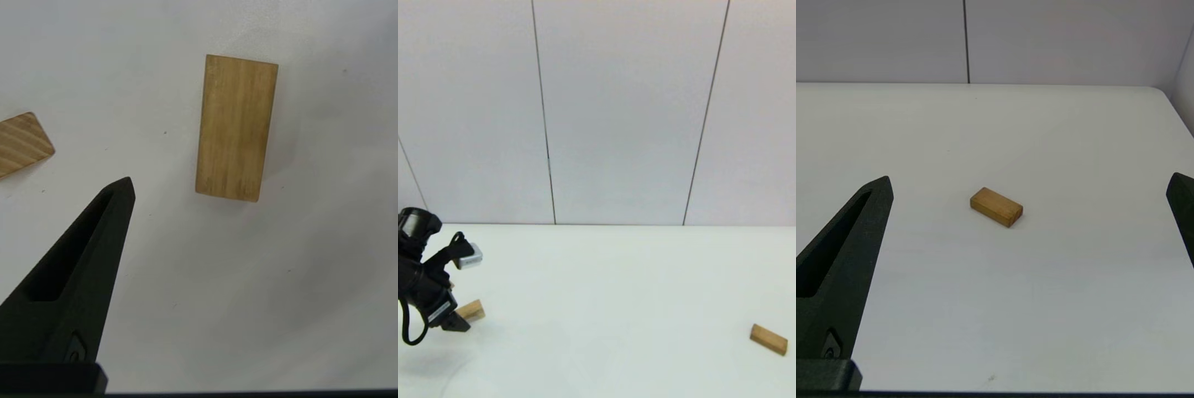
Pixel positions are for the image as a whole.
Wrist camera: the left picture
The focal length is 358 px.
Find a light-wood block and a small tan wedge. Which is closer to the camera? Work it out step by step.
Light-wood block: at (237, 129), depth ≈ 15.0 cm
Small tan wedge: at (8, 146), depth ≈ 18.1 cm
Comparison: 15.0 < 18.1
Closer: light-wood block
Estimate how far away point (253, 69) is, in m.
0.141
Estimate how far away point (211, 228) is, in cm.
20.0
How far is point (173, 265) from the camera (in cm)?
21.1
